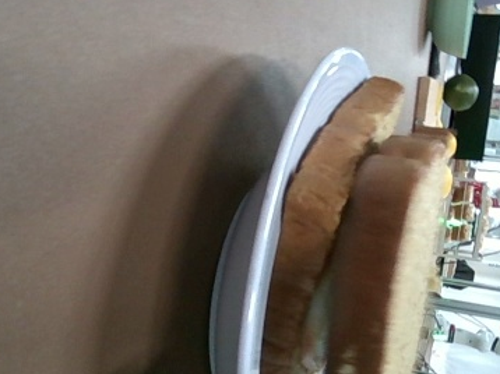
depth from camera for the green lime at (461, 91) 992 mm
